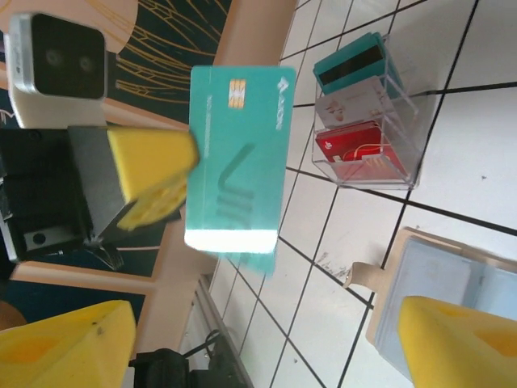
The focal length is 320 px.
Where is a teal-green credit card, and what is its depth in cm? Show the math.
Position in the image: (234, 157)
Endpoints: (231, 258), (244, 66)
Size in pixels = sqrt((244 - 231)**2 + (258 - 66)**2) = 192 px
Actual size ~ 8.4 cm
Distance from the camera = focal length * actual size / size in pixels = 320 * 8.4 / 192 = 14.0 cm
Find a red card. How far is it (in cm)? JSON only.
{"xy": [355, 149], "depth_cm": 30.2}
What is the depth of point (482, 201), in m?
0.223
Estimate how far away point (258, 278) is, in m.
0.495
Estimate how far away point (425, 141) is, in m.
0.277
